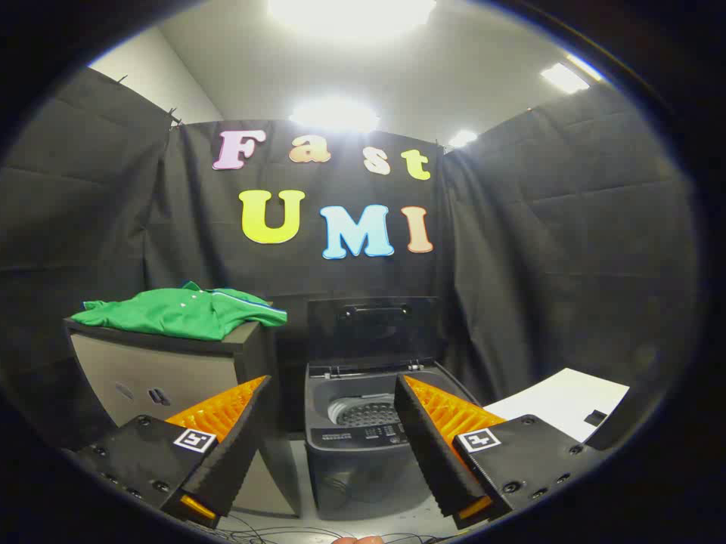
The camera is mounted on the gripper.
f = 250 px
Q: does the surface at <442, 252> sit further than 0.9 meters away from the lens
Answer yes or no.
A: yes
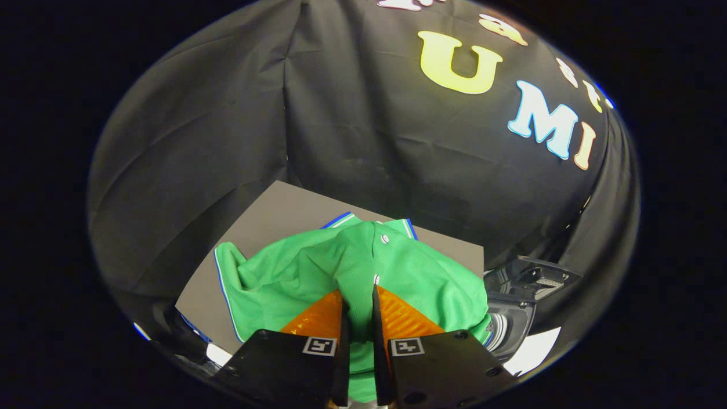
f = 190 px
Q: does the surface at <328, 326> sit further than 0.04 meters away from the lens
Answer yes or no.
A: yes
